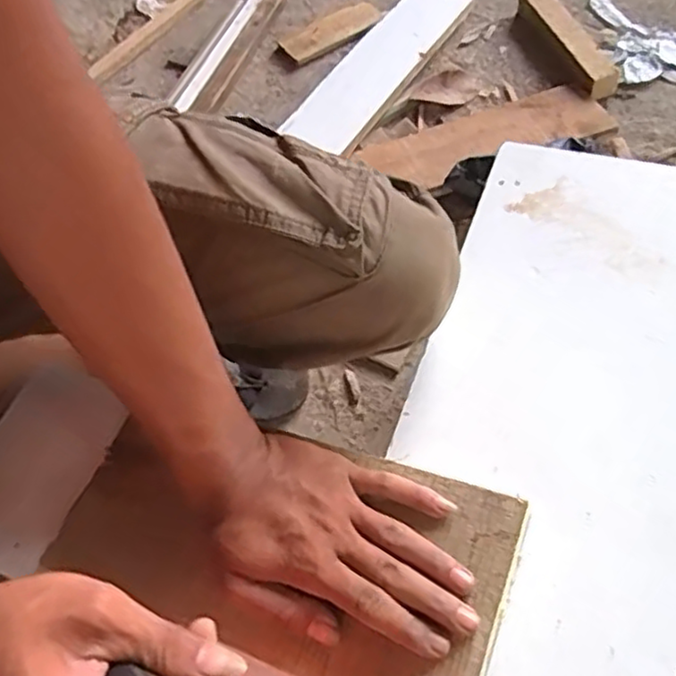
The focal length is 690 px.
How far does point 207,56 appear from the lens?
3.657 ft

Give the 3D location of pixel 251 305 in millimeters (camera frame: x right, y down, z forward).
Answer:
(-52, -21, 432)

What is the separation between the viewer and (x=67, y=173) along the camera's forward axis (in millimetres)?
267

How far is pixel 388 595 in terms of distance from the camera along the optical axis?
1.231 ft

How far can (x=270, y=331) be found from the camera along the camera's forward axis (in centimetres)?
44.5

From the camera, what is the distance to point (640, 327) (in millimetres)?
463

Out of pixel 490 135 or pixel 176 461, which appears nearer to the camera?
pixel 176 461

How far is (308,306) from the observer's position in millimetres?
425

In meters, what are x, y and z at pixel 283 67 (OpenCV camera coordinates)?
(-0.084, -0.425, 1.074)

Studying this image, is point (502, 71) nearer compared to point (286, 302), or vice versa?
point (286, 302)

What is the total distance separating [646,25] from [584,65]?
160mm

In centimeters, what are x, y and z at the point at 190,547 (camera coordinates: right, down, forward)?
(-9.3, 13.4, 46.0)

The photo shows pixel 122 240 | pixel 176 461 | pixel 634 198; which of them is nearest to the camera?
pixel 122 240

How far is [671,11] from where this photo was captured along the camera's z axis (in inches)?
40.72

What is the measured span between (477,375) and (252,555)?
193mm

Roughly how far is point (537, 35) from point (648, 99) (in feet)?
0.645

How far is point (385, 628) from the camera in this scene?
0.367 metres

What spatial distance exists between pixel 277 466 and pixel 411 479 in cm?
8.1

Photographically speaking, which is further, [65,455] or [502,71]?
[502,71]

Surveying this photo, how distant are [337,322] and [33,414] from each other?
26.6 centimetres

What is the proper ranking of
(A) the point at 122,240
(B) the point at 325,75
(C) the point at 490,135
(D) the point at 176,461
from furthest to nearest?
(B) the point at 325,75 → (C) the point at 490,135 → (D) the point at 176,461 → (A) the point at 122,240

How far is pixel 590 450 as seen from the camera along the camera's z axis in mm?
441

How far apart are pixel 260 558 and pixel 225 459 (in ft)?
0.190
